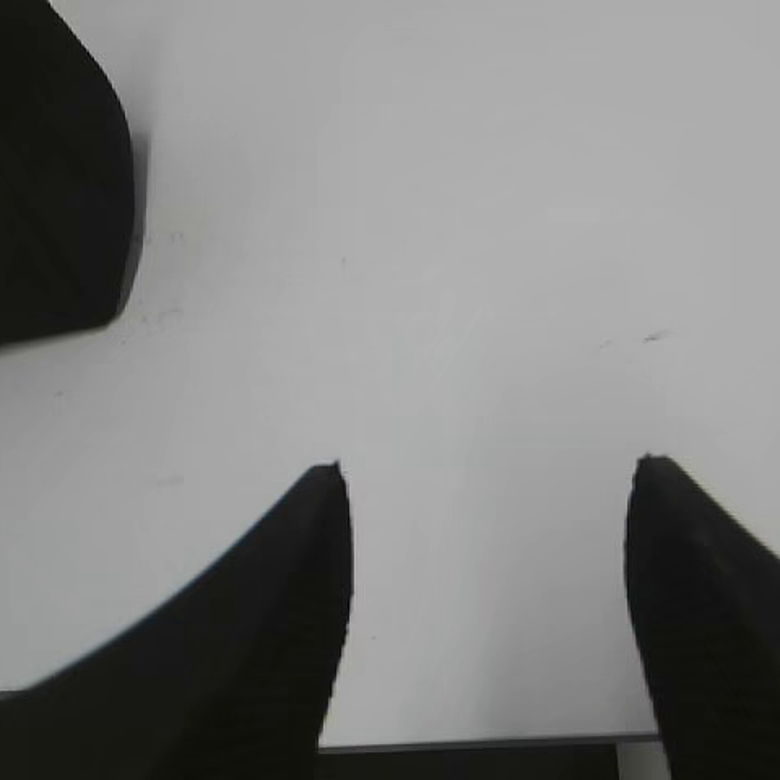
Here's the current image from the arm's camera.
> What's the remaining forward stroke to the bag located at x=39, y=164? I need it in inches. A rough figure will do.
approximately 11 in
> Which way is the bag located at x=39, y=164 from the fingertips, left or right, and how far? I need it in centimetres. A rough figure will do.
left 20 cm
